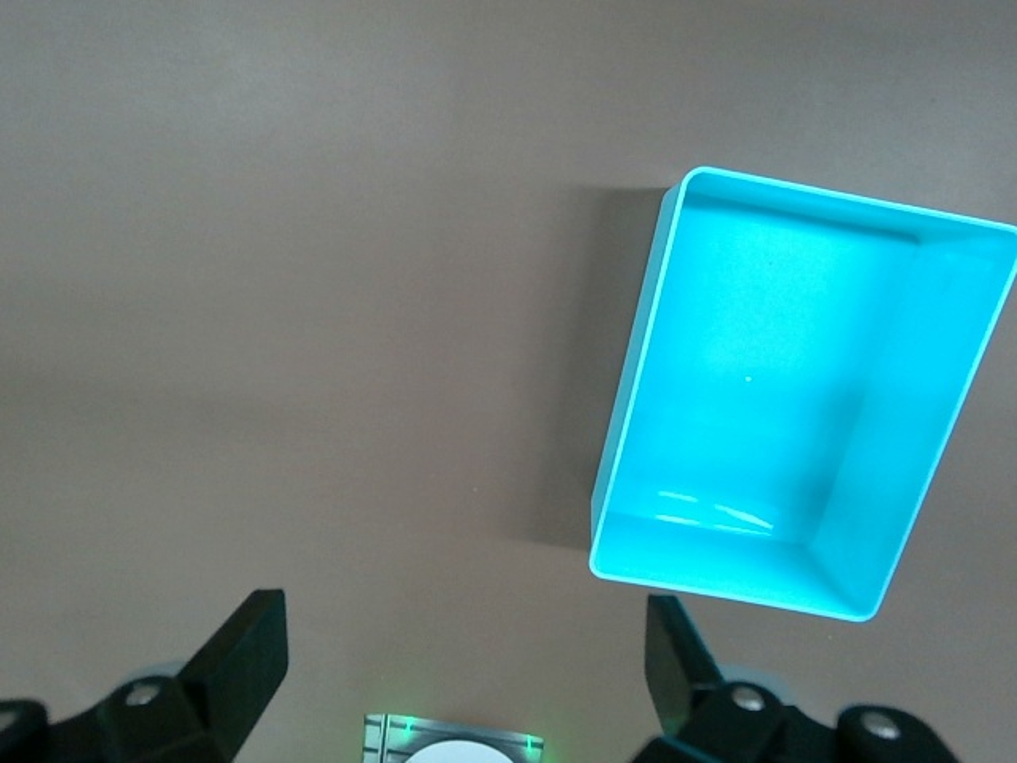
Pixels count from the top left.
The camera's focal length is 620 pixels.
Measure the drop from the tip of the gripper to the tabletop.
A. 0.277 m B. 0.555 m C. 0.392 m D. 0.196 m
C
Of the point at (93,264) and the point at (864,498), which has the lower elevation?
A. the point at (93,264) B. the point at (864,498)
A
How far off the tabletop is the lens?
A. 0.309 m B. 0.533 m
B
